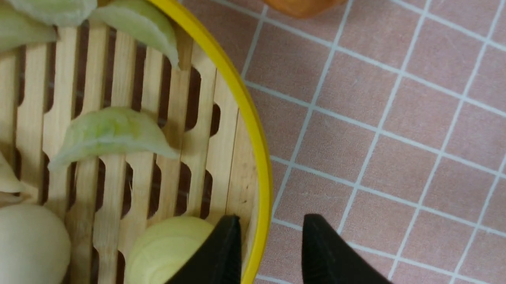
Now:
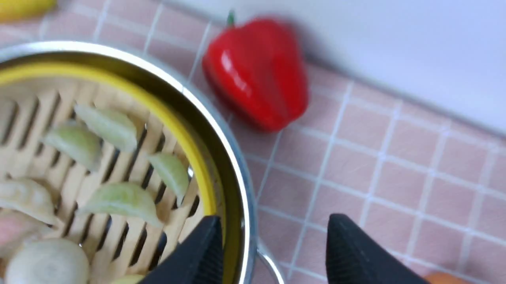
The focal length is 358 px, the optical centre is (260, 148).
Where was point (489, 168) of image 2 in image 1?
out of view
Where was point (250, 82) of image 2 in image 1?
out of view
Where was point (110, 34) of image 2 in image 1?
out of view
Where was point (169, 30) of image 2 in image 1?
out of view
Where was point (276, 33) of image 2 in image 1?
out of view
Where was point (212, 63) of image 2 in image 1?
out of view
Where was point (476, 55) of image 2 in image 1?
out of view
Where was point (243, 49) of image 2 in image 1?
out of view
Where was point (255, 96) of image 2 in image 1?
out of view
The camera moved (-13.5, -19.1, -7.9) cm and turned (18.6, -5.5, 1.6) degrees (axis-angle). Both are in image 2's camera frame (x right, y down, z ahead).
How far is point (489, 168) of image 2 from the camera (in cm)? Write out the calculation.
Same point in image 1: out of view, so can't triangulate
Depth ≈ 33.4 cm
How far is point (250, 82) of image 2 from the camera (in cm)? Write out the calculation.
Same point in image 1: out of view, so can't triangulate
Depth ≈ 26.5 cm
